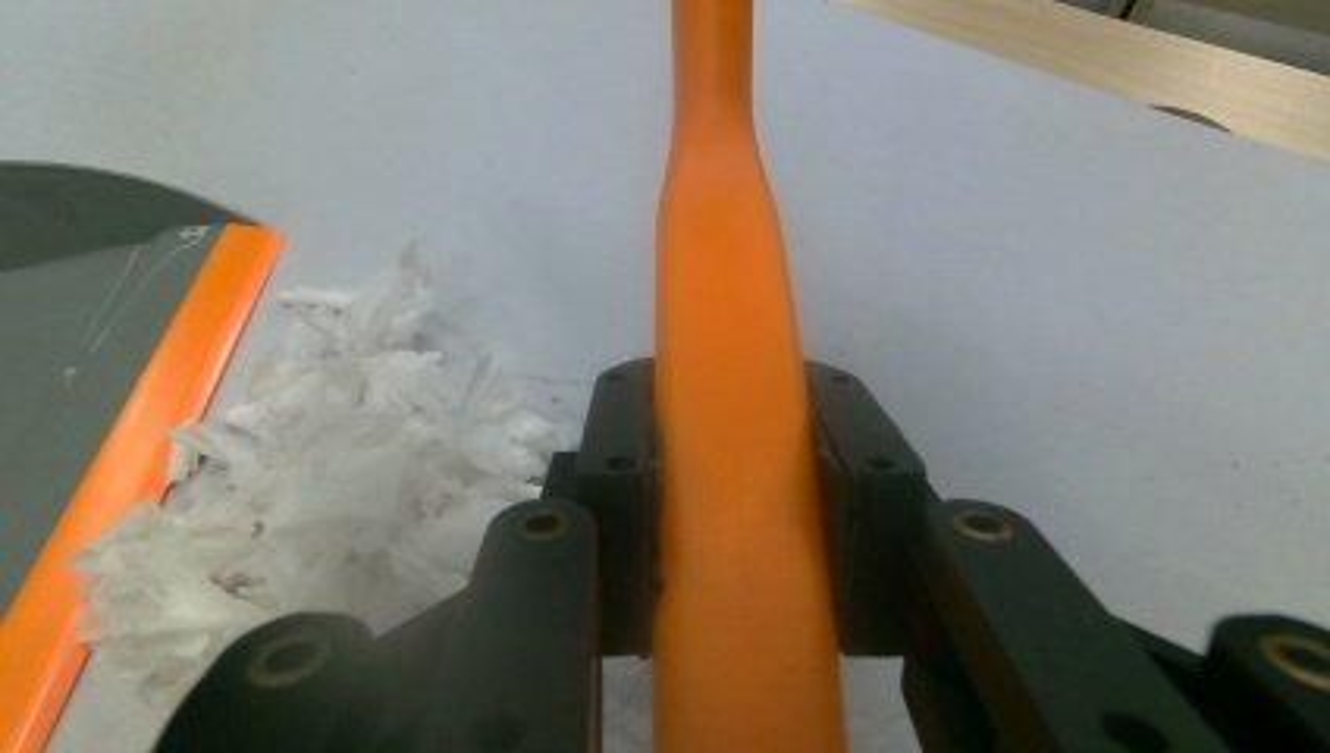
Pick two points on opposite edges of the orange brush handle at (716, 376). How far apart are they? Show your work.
Real size ≈ 2.1 cm
Edges: (657, 379), (804, 374)
Size in the image = √((804 - 657)² + (379 - 374)²) = 147 px
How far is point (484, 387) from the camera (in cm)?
18.4
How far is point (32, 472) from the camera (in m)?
0.174
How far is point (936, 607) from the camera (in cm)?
6.6
